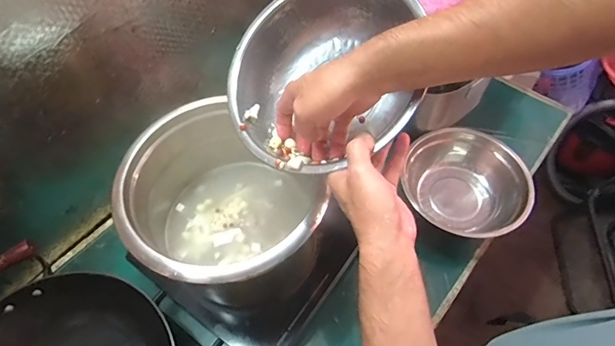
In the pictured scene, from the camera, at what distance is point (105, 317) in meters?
0.652

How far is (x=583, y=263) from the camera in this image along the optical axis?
168.2 cm

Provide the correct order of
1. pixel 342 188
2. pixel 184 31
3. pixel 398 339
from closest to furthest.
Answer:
pixel 398 339, pixel 342 188, pixel 184 31

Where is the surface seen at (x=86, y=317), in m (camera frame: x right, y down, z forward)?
(-0.359, 0.234, 0.647)

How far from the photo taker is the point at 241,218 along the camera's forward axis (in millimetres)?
627

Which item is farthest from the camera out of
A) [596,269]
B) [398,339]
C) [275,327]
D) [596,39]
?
[596,269]

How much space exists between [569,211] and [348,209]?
1.912 metres

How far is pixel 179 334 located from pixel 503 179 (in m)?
0.637

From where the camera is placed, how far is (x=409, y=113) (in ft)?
1.273

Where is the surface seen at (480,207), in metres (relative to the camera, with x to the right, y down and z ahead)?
(0.345, 0.069, 0.795)

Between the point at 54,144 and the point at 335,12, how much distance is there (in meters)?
0.511

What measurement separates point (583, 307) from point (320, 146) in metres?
1.715

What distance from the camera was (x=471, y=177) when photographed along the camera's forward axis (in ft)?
2.715

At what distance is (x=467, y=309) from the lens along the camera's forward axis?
5.032 ft

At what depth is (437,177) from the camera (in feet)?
2.672

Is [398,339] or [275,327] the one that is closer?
[398,339]

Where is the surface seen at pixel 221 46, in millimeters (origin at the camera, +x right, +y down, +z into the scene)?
(-168, -248, 782)

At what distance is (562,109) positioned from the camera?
3.064 feet

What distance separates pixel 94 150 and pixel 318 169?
494mm

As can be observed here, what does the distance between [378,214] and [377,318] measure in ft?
0.291

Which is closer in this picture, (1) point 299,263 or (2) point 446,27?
(2) point 446,27

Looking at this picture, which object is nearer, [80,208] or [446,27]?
[446,27]

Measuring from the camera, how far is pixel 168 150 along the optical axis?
0.629 metres
